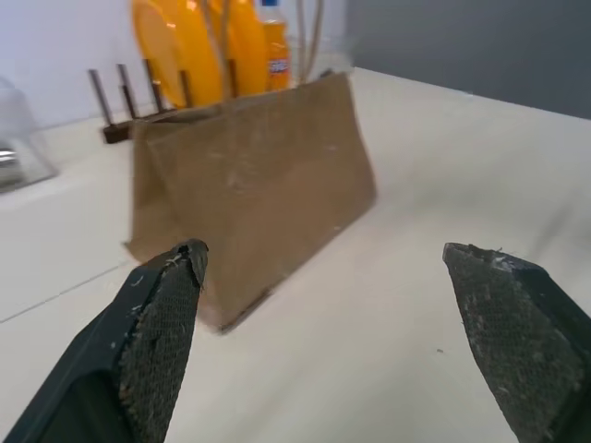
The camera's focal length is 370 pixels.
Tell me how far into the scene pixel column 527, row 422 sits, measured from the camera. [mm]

68mm

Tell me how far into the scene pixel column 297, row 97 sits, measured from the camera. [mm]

275mm

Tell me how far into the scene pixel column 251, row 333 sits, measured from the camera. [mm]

244mm

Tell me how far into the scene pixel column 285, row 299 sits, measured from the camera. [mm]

267mm

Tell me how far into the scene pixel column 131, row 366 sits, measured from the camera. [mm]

60mm

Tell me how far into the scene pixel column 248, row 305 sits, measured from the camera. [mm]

261mm

